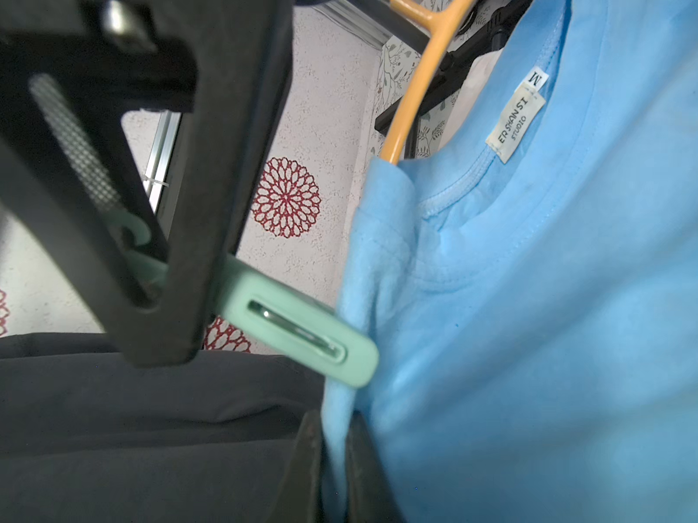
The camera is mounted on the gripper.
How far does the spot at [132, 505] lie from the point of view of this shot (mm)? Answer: 196 mm
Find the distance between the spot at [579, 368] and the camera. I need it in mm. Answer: 92 mm
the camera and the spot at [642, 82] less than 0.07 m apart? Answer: no
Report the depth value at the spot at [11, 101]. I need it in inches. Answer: 2 in
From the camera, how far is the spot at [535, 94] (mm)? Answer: 125 mm
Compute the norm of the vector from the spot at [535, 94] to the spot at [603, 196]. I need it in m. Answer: 0.05 m
